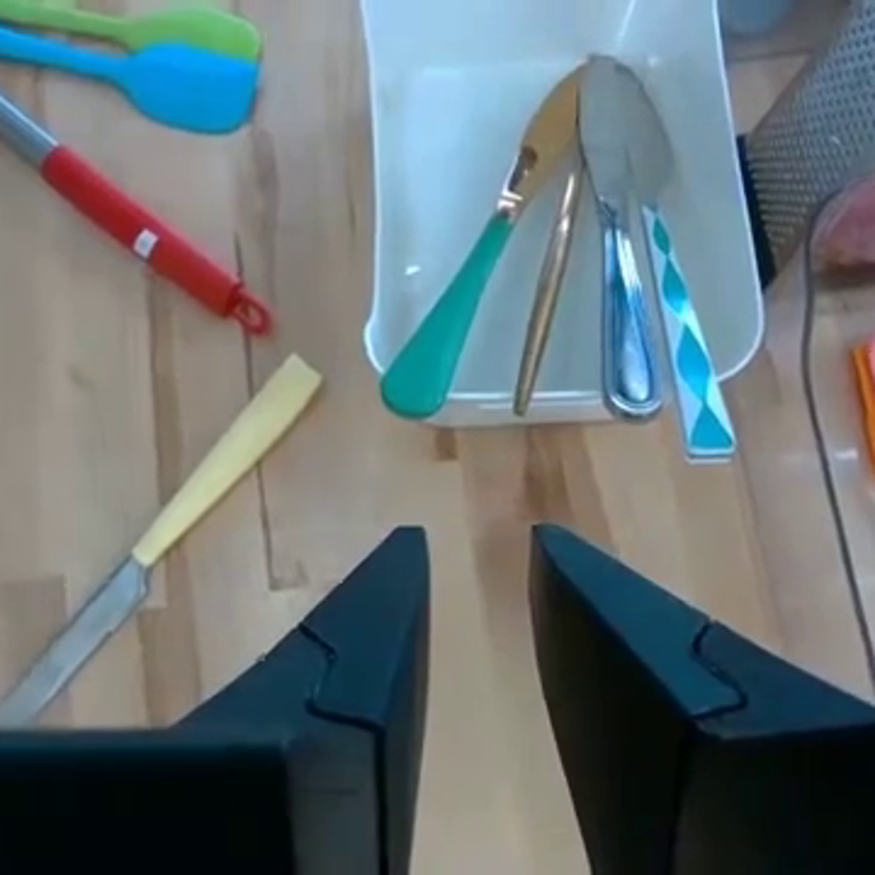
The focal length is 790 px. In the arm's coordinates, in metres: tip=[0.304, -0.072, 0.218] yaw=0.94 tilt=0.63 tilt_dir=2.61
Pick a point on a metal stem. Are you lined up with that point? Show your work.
Metal stem: at (8, 134)
Where the gripper would land if lowered straight down: (480, 619)
Gap right in the image ≈ -0.222 m
Gap up in the image ≈ 0.227 m
Image right, in the arm's axes = (cos(yaw), sin(yaw)) = (cos(0.94), sin(0.94)) = (0.590, 0.808)
Image up, in the arm's axes = (-sin(yaw), cos(yaw)) = (-0.808, 0.590)
Move = gap right × image right + gap up × image up = -0.222 × (0.590, 0.808) + 0.227 × (-0.808, 0.590) = (-0.314, -0.045) m
Goal = tip + move = (0.304, -0.072) + (-0.314, -0.045) = (-0.010, -0.117) m
Length of the move = √((-0.314)² + (-0.045)²) = 0.317 m
Lined up (within 0.02 m)? 0.317 ≥ 0.02, so no
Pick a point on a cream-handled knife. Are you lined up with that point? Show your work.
Cream-handled knife: at (168, 535)
Where the gripper would land if lowered straight down: (480, 619)
Gap right in the image ≈ -0.129 m
Gap up in the image ≈ 0.034 m
Image right, in the arm's axes = (cos(yaw), sin(yaw)) = (cos(0.94), sin(0.94)) = (0.590, 0.808)
Image up, in the arm's axes = (-sin(yaw), cos(yaw)) = (-0.808, 0.590)
Move = gap right × image right + gap up × image up = -0.129 × (0.590, 0.808) + 0.034 × (-0.808, 0.590) = (-0.104, -0.084) m
Goal = tip + move = (0.304, -0.072) + (-0.104, -0.084) = (0.200, -0.156) m
Length of the move = √((-0.104)² + (-0.084)²) = 0.134 m
Lined up (within 0.02 m)? 0.134 ≥ 0.02, so no
